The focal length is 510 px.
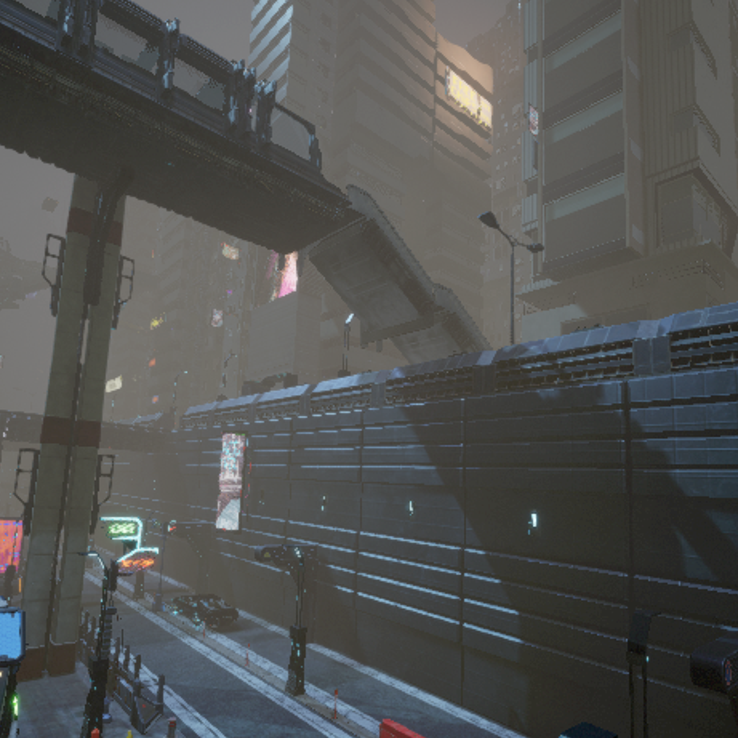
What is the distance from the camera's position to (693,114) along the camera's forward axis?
38.1m

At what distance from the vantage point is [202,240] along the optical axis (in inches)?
2975

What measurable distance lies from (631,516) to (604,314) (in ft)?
81.4

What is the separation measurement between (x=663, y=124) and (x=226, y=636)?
42749 millimetres

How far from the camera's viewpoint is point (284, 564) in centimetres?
2458

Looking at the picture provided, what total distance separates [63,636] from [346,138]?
5230 cm

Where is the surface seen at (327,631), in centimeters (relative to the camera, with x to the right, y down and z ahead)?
(-217, 1335, 2469)

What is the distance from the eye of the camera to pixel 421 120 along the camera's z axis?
208 ft

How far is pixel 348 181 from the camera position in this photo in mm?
54822

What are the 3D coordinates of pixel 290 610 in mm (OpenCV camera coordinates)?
(-4433, 13497, 27006)

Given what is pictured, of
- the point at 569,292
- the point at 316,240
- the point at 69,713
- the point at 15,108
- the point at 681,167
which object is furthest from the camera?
the point at 569,292

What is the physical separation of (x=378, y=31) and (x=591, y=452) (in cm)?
5803

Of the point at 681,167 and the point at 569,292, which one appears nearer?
the point at 681,167

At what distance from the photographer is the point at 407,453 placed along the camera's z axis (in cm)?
2301

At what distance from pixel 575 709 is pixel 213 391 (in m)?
59.7

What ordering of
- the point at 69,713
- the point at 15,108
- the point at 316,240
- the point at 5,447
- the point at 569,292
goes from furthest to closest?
the point at 5,447
the point at 569,292
the point at 316,240
the point at 15,108
the point at 69,713

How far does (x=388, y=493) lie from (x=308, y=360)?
1165 inches

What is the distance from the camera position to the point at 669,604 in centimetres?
1503

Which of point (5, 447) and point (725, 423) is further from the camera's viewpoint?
point (5, 447)

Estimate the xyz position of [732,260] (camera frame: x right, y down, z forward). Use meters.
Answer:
(25.21, -7.34, 40.13)

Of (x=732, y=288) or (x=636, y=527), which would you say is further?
(x=732, y=288)

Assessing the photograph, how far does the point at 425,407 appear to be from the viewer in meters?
22.8

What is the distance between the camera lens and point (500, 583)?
61.2 feet
